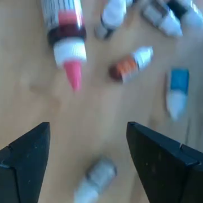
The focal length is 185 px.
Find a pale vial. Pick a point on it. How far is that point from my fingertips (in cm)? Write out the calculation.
Where the fingertips would meet: pixel (93, 132), depth ≈ 10.9 cm
Pale vial: pixel (93, 176), depth ≈ 15.6 cm
Ahead = object depth - fingertip depth = 15.6 - 10.9 = 4.7 cm
Right of the fingertips ≈ 0.5 cm
Down from the fingertips ≈ 4.5 cm
Distance = √(ahead² + right² + down²) = √(4.7² + 0.5² + 4.5²) = 6.5 cm
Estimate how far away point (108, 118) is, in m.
0.177
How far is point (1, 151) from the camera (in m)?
0.070
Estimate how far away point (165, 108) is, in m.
0.187
